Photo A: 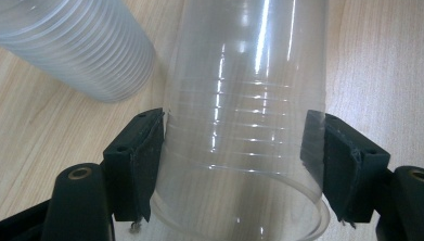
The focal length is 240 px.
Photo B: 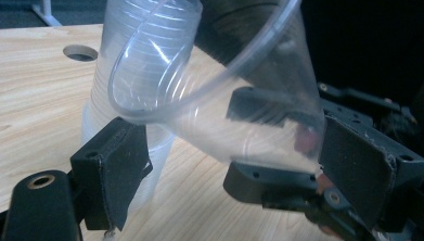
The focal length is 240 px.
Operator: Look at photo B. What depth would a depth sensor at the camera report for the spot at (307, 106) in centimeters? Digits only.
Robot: 10.3
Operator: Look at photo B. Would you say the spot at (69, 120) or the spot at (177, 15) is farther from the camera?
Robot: spot at (69, 120)
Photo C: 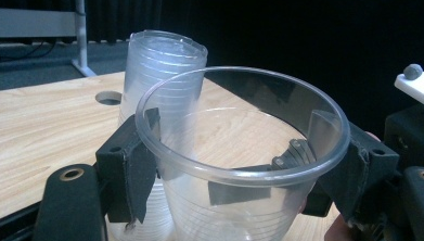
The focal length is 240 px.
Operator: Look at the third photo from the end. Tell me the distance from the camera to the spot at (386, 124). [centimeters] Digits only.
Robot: 15.7
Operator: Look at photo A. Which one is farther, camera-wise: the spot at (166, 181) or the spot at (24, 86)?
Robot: spot at (24, 86)
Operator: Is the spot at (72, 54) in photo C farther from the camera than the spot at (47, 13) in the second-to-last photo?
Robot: Yes.
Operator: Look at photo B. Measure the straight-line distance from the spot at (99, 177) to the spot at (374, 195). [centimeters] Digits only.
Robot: 8.2
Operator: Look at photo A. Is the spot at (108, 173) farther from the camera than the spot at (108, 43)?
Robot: No.
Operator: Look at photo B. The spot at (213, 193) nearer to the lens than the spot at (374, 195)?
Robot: No.
